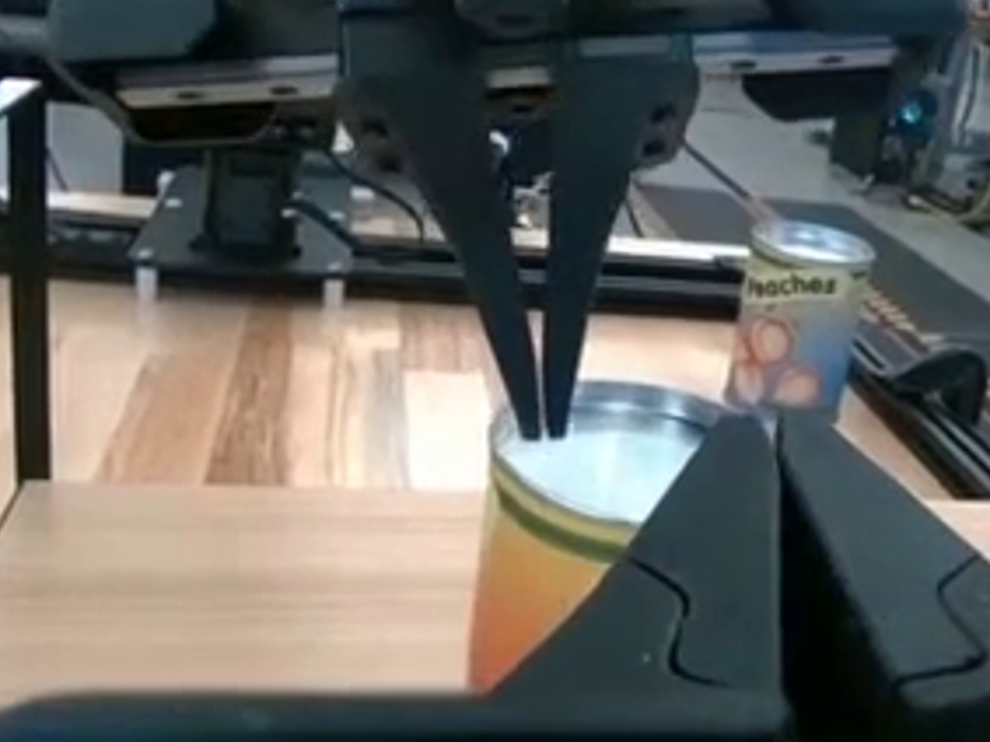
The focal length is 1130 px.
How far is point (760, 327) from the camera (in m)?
0.644
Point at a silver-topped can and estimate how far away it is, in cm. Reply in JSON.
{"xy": [806, 288], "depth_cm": 62.7}
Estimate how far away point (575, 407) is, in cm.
27.2
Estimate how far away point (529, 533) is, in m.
0.243
